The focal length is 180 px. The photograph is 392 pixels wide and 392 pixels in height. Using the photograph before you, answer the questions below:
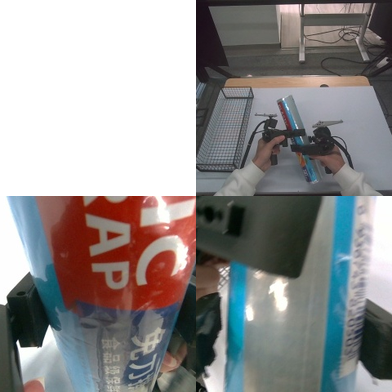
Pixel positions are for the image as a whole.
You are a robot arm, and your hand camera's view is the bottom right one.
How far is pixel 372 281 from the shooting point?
0.677 feet

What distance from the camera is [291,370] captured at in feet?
0.255

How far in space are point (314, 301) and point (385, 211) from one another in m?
0.236

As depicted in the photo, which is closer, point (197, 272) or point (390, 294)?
point (197, 272)

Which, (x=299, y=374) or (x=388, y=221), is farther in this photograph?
(x=388, y=221)

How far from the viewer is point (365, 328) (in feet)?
0.302

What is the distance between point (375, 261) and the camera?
21.7 centimetres

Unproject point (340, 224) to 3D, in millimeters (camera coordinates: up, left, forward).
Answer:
(27, -17, 72)

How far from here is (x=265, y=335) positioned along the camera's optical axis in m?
0.077

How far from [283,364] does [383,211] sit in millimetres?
252

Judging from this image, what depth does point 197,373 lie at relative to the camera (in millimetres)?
76

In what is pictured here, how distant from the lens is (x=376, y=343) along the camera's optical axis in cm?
8.6

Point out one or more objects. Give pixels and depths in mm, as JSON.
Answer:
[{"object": "wrap box", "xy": [292, 318], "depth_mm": 74}]

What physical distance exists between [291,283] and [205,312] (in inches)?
1.88

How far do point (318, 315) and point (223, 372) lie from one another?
0.198 meters

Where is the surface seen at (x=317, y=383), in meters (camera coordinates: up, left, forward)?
(-0.039, -0.010, 0.080)

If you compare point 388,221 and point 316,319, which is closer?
point 316,319

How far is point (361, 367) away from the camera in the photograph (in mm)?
168
